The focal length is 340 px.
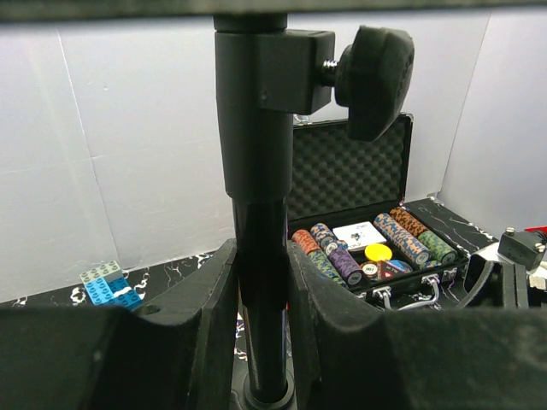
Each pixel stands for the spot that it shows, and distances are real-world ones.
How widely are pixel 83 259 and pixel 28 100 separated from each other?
28.6 cm

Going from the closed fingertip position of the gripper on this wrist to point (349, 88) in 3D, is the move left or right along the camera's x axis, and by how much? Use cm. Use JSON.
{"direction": "right", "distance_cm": 2.2}

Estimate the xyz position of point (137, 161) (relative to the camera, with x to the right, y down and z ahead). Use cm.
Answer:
(-22.3, -7.9, 57.2)

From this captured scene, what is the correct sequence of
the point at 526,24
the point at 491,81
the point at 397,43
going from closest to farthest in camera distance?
the point at 397,43 < the point at 526,24 < the point at 491,81

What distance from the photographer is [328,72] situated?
0.270 feet

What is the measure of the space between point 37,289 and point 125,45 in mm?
460

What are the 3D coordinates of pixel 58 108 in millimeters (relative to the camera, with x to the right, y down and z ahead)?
(-312, -148, 494)

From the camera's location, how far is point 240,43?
0.268 feet

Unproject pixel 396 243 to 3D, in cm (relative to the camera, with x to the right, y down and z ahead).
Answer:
(25.4, 6.9, 65.7)

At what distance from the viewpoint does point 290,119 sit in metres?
0.095

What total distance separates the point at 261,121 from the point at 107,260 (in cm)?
63.3

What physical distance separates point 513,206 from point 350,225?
339mm

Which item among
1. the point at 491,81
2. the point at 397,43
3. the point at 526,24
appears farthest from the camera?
the point at 491,81

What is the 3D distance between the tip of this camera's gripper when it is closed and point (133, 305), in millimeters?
458

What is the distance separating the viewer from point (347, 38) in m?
0.637

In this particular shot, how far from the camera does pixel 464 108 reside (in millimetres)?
757

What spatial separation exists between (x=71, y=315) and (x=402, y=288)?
23.65 inches

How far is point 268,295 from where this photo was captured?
126 millimetres

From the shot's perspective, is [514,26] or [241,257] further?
[514,26]

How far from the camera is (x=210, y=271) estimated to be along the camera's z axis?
10.3cm

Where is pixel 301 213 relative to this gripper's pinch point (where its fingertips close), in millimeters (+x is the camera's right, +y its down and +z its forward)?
(74, -5, 564)

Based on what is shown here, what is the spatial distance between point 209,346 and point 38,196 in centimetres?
59.7

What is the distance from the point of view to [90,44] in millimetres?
471

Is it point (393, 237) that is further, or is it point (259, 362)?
point (393, 237)

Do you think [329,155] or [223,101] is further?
[329,155]

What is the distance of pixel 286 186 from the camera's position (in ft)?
0.348

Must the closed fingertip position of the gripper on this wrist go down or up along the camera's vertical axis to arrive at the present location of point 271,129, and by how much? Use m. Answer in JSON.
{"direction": "up", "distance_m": 0.040}
